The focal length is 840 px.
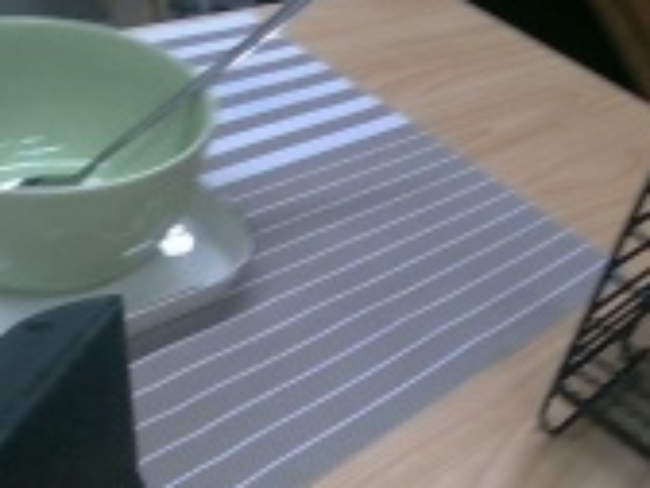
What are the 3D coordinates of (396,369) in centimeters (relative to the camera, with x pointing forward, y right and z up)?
(32.3, 2.8, -4.9)

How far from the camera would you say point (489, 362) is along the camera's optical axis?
33.5cm

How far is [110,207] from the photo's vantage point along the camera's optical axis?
278 mm

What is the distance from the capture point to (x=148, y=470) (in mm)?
269

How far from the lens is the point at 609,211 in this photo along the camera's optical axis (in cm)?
44.2

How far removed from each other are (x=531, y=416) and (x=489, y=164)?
0.590 feet

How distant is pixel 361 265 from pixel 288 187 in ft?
0.201

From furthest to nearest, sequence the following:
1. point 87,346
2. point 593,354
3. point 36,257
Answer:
point 593,354
point 36,257
point 87,346

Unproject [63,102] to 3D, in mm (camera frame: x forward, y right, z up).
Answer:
(360, -108, 58)

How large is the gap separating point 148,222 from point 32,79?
99mm

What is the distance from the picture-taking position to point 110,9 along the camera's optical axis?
71.60 inches

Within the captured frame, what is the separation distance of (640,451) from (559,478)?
0.032 meters

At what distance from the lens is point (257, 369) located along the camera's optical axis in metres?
0.312

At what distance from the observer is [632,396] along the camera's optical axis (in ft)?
1.088

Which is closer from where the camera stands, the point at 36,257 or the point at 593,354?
the point at 36,257

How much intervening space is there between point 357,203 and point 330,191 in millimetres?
15

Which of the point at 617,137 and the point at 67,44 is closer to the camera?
the point at 67,44

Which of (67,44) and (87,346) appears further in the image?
(67,44)

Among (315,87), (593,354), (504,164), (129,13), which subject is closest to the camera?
(593,354)

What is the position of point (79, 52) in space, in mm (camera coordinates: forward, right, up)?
(354, -100, 78)

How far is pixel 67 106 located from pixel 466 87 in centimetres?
26.2

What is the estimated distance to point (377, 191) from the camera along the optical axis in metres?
0.418

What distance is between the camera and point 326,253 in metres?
0.373
